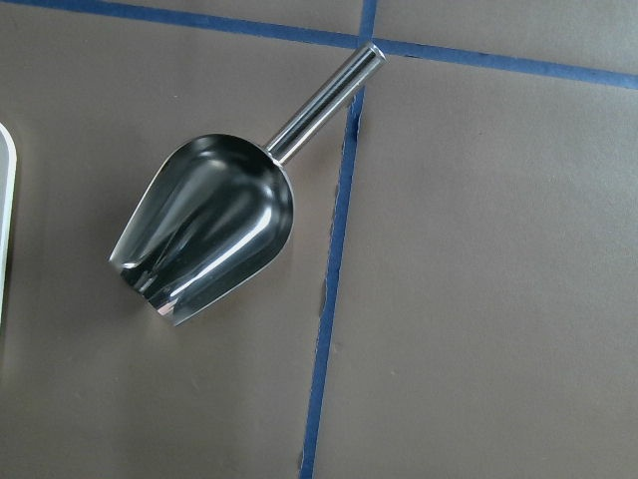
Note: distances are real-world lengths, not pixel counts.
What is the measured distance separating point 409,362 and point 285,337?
0.098 meters

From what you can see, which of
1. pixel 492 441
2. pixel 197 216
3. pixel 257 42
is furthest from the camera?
pixel 492 441

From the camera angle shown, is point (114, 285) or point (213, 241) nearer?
point (213, 241)

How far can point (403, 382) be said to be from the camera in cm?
35.8

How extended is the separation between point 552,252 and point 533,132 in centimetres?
9.3

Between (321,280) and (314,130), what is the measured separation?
116 millimetres

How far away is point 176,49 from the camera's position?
1.115 ft

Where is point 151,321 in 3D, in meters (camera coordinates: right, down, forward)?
(-0.129, 0.064, 0.353)

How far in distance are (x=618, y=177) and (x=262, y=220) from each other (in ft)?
0.889

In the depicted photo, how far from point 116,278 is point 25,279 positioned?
6.9 cm

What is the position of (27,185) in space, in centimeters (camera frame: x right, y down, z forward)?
(-21.9, -4.0, 34.4)

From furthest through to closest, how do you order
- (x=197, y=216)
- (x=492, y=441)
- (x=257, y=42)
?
1. (x=492, y=441)
2. (x=257, y=42)
3. (x=197, y=216)

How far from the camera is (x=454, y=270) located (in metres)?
0.353

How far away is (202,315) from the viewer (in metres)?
0.353

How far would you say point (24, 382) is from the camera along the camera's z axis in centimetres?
35.4

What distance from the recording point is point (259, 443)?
36.0 cm

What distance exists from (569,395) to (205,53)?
0.383 m

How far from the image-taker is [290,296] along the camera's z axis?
0.353 m

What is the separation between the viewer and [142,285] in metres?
0.335

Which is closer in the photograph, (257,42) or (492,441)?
(257,42)

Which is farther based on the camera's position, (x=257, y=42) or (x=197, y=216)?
(x=257, y=42)

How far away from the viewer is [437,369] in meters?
0.358

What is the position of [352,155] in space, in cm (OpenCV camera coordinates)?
(2.4, -6.2, 34.6)
